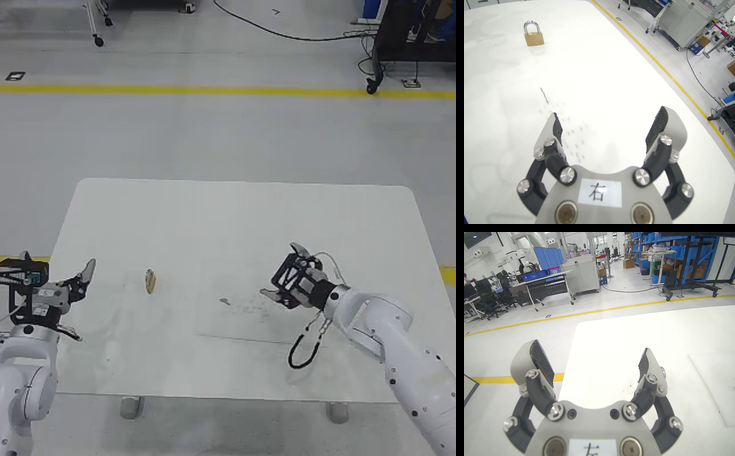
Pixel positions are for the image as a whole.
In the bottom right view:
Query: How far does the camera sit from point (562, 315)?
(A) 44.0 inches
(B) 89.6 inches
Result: (B) 89.6 inches
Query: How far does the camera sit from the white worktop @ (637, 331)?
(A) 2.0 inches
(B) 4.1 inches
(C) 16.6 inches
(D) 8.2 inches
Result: (C) 16.6 inches
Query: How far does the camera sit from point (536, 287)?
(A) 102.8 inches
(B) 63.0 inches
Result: (A) 102.8 inches
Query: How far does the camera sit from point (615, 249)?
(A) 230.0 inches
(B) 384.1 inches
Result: (A) 230.0 inches
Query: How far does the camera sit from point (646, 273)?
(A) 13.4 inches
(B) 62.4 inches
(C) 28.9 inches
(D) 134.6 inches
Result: (D) 134.6 inches
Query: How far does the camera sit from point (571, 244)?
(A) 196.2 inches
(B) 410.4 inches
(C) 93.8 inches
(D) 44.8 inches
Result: (C) 93.8 inches
